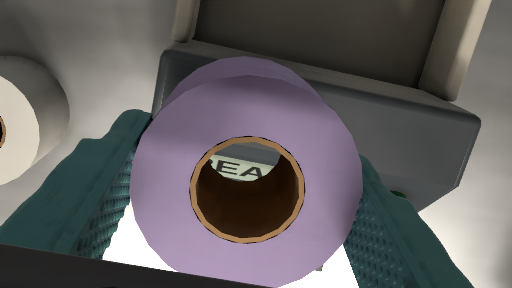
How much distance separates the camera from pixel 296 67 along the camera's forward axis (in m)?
0.267

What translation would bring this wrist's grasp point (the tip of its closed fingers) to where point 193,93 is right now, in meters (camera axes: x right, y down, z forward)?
(-0.014, -0.021, -0.046)

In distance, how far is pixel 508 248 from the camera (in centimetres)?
40.7

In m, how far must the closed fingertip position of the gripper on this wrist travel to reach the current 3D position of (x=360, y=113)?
0.079

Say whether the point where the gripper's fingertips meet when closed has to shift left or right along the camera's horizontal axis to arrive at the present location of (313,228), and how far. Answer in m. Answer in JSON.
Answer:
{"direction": "right", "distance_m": 0.024}

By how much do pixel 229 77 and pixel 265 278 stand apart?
71 mm

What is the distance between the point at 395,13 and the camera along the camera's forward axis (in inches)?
11.56

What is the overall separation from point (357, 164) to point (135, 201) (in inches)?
2.86

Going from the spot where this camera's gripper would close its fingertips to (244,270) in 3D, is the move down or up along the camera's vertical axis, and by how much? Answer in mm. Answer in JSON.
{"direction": "down", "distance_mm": 37}

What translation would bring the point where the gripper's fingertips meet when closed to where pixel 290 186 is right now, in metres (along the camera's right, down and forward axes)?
(0.018, 0.009, -0.018)

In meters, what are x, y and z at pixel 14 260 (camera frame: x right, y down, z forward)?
(-0.036, 0.017, 0.068)

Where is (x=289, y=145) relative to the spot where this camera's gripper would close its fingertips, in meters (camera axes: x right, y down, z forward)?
(0.016, -0.006, -0.039)

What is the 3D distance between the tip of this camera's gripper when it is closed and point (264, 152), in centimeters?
5.6

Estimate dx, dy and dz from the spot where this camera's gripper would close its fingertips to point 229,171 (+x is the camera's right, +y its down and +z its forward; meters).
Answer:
(-0.010, 0.010, 0.079)

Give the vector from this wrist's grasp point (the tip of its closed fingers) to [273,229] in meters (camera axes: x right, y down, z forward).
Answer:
(0.011, 0.023, -0.030)

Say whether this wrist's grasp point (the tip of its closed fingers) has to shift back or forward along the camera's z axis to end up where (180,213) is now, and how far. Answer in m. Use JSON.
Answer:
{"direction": "back", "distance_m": 0.034}

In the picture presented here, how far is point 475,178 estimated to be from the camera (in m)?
0.385

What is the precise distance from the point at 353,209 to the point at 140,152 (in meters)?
0.072

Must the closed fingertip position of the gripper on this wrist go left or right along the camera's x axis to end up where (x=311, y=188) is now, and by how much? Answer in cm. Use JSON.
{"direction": "right", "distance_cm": 2.3}

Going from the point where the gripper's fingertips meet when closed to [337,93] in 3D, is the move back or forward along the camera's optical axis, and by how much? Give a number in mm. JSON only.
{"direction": "forward", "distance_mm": 46}
